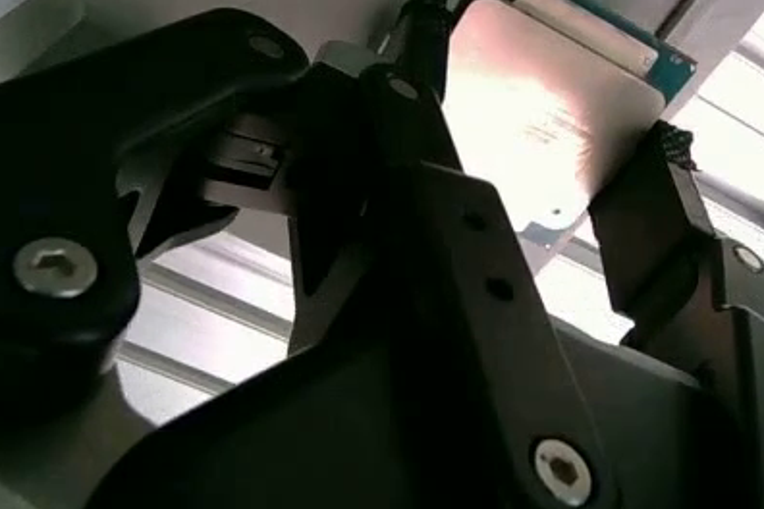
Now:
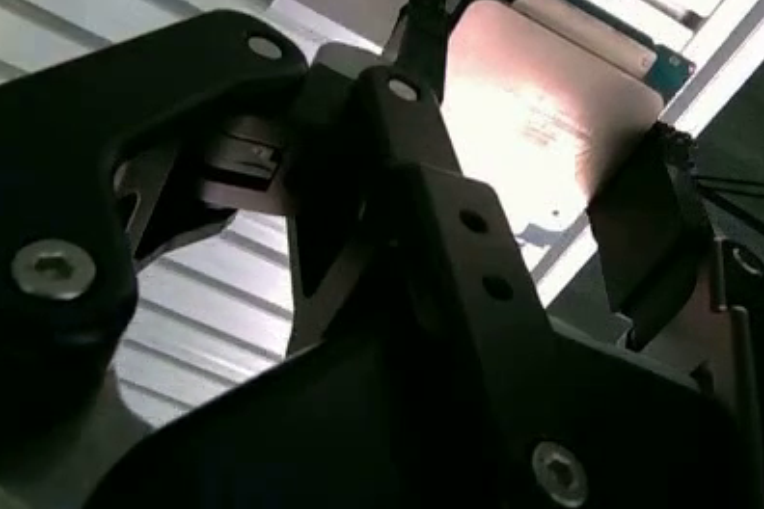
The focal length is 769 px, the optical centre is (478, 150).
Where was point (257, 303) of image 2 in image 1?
out of view
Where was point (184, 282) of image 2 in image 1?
out of view
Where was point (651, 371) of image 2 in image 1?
on the gripper
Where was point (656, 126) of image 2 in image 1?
on the gripper
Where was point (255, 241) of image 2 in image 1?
hidden
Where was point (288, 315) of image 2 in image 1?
out of view
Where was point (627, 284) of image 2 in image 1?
on the gripper
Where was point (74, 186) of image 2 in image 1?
on the gripper
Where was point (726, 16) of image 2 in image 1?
out of view
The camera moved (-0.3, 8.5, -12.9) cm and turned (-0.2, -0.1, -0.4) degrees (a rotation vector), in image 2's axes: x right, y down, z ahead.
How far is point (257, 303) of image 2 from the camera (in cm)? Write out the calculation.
In image 1: out of view, so can't triangulate
Depth ~ 46.6 cm
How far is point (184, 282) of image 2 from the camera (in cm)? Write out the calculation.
In image 1: out of view, so can't triangulate
Depth ~ 45.9 cm
